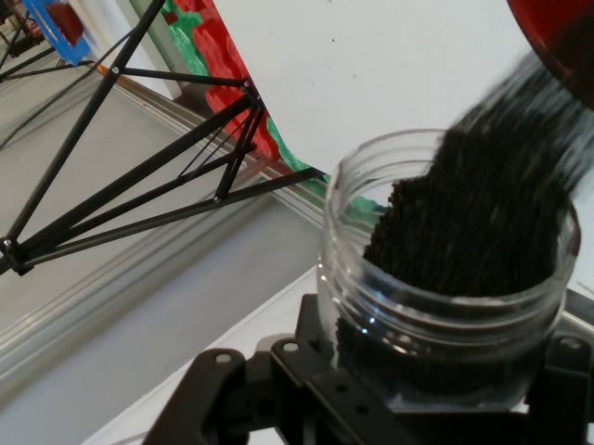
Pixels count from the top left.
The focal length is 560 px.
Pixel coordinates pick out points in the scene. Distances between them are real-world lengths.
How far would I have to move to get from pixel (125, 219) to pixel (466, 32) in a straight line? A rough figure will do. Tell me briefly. Close to 93 cm.
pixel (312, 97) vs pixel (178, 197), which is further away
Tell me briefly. I think pixel (178, 197).
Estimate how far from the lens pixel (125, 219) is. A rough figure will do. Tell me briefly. Pixel (125, 219) sits about 115 cm away.
